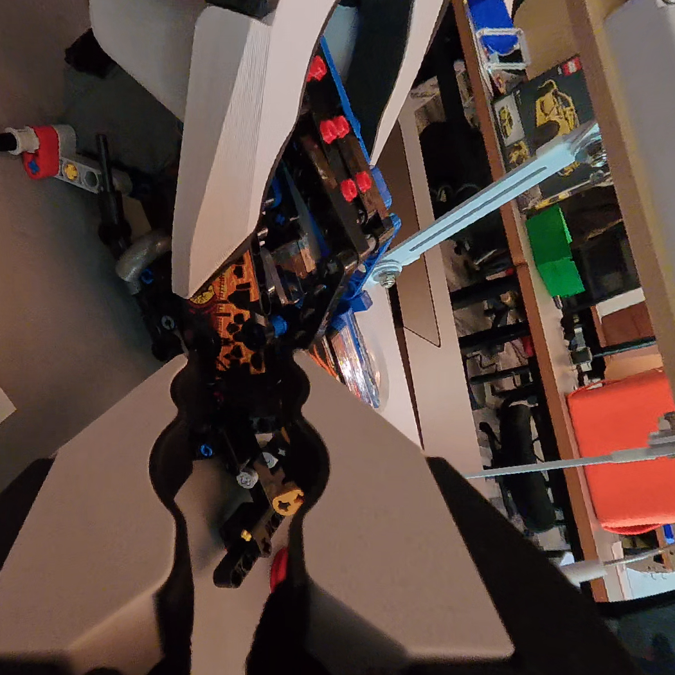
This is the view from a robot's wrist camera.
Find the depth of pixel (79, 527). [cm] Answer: 7.0 centimeters
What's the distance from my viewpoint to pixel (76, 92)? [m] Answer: 0.166 meters
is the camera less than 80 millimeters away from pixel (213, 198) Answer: no
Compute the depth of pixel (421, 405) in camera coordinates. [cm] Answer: 43.0 centimeters
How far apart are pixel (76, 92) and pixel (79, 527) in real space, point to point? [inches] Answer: 5.9 inches
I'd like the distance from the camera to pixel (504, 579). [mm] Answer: 74 millimeters
